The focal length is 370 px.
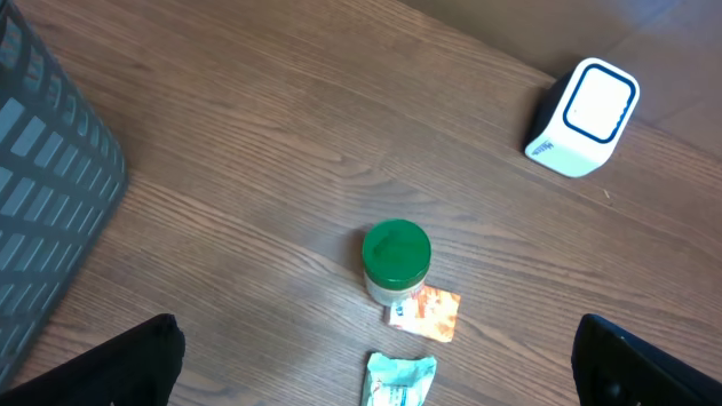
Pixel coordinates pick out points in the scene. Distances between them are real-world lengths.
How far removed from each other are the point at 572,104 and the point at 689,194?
0.263 metres

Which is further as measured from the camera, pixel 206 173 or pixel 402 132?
pixel 402 132

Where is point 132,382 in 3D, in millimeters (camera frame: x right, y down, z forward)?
(-47, 37, 75)

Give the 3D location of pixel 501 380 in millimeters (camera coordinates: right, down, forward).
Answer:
(164, 206, 429)

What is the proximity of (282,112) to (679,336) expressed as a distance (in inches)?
23.21

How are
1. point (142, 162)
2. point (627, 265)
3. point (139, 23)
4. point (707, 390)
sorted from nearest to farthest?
point (707, 390)
point (142, 162)
point (139, 23)
point (627, 265)

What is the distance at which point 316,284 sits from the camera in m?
0.419

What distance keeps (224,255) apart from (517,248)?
35.5 cm

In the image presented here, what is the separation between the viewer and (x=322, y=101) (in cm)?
47.4

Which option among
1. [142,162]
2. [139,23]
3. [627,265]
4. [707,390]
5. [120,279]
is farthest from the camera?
[627,265]

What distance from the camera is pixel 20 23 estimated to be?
20.4cm

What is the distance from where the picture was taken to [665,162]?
1.786 ft

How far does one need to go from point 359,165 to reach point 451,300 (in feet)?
0.629

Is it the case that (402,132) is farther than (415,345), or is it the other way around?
(402,132)

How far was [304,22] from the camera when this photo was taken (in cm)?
49.7

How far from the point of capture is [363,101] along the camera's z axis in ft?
1.586

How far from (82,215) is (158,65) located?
21.6 cm

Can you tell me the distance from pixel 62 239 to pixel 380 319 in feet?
1.024

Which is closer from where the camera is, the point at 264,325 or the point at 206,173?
the point at 264,325

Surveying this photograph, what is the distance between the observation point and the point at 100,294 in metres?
0.380

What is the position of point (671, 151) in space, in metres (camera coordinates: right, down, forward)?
(0.465, -0.077, 0.551)

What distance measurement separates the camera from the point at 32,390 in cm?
5.8

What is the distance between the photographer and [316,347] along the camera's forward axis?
403 mm
